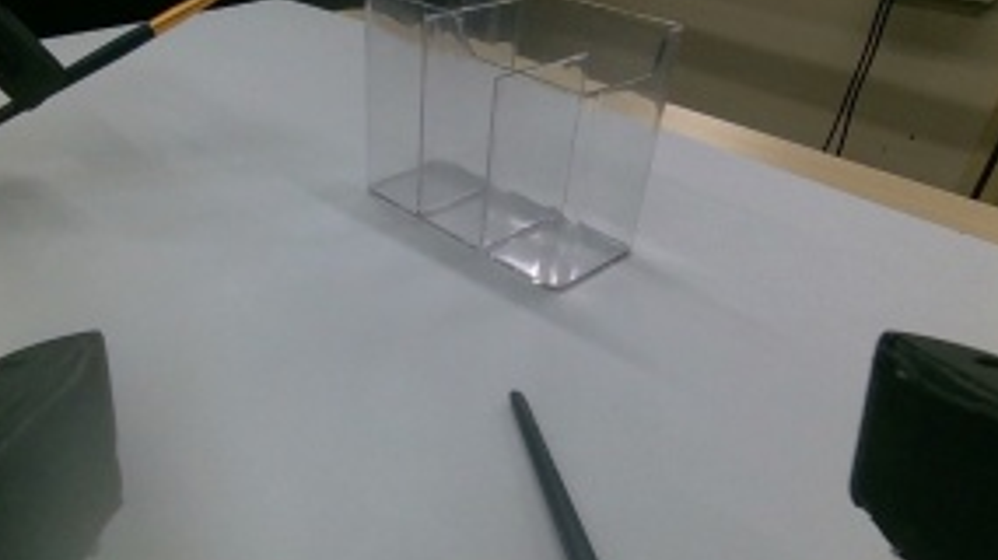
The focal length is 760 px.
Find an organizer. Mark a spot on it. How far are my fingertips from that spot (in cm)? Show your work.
Where the fingertips would meet: pixel (471, 351), depth ≈ 11.2 cm
Organizer: pixel (523, 197), depth ≈ 30.7 cm
Ahead = object depth − fingertip depth = 30.7 − 11.2 = 19.5 cm
Right of the fingertips ≈ 3.6 cm
Down from the fingertips ≈ -5.0 cm
Distance = √(ahead² + right² + down²) = √(19.5² + 3.6² + (-5.0)²) = 20.5 cm
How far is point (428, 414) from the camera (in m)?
0.254
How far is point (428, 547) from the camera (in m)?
0.210
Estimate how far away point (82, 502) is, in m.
0.075
